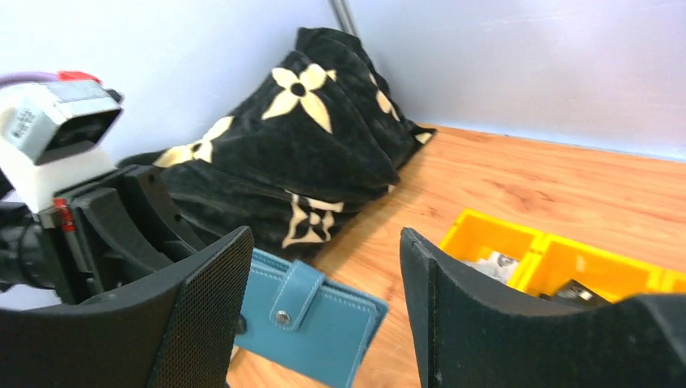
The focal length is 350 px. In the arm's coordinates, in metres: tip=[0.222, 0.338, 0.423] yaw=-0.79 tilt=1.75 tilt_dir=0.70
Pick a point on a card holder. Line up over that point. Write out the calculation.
Card holder: pixel (313, 318)
Spot straight below the gripper: below the image
Error right in the image ~ -0.043 m
Error up in the image ~ 0.013 m
Image right, in the arm's axes = (cos(yaw), sin(yaw)) = (cos(-0.79), sin(-0.79)) = (0.704, -0.710)
Image up, in the arm's axes = (-sin(yaw), cos(yaw)) = (0.710, 0.704)
Move = error right * image right + error up * image up = -0.043 * (0.704, -0.710) + 0.013 * (0.710, 0.704) = (-0.021, 0.040) m
Target = tip + move = (0.222, 0.338) + (-0.021, 0.040) = (0.201, 0.378) m
Distance to move = sqrt((-0.021)**2 + 0.040**2) = 0.045 m
Already lined up (within 0.02 m)? 0.045 >= 0.02, so no
